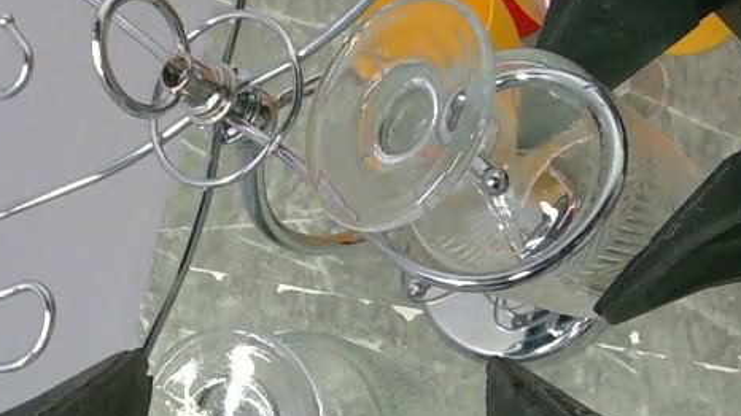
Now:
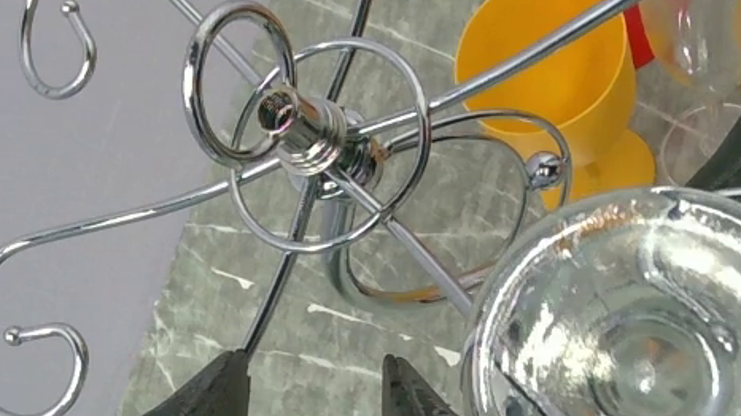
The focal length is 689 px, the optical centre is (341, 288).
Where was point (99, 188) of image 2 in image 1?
[73, 204]
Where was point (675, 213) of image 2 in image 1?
moved
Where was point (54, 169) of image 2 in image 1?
[29, 190]
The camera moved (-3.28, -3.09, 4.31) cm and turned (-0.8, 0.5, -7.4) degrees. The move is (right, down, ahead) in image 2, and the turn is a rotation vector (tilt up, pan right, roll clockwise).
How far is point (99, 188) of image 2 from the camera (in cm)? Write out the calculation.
Match in image 1: (73, 204)
Lens distortion: small
Without the rotation = (73, 204) rotated by (0.8, -0.5, 7.4) degrees = (79, 160)
Disparity in y = 160 - 188 = -28 px
Pixels from centre = 160 - 288 = -128 px
Depth = (focal length * move down - pixels from centre * move ahead) / disparity = (689 * (-3.09) - (-128) * 4.31) / (-28) = (-2129.01 - (-551.68)) / (-28) = -1577.33 / (-28) = 56.3 cm
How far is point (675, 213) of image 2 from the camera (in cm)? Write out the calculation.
Match in image 1: it moved, so can't triangulate
Estimated depth: about 12.7 cm
